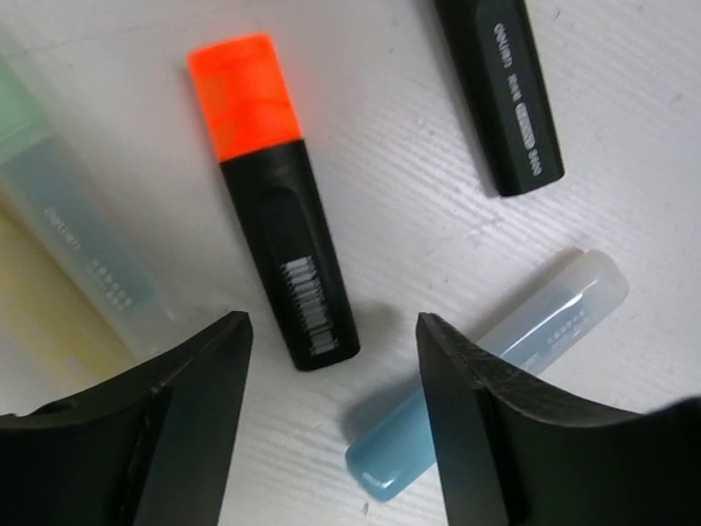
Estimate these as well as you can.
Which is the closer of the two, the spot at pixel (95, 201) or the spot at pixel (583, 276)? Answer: the spot at pixel (95, 201)
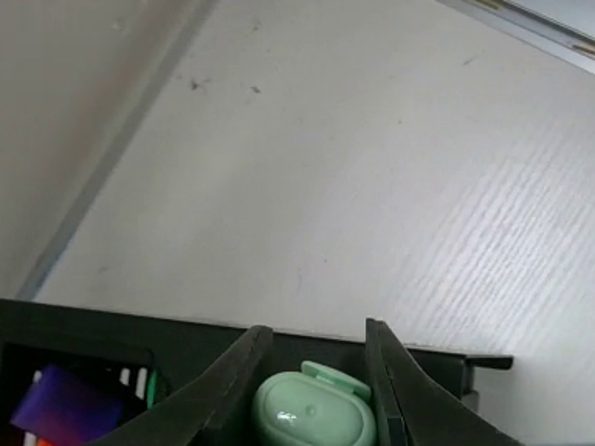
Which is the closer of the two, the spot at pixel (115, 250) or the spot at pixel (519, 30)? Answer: the spot at pixel (519, 30)
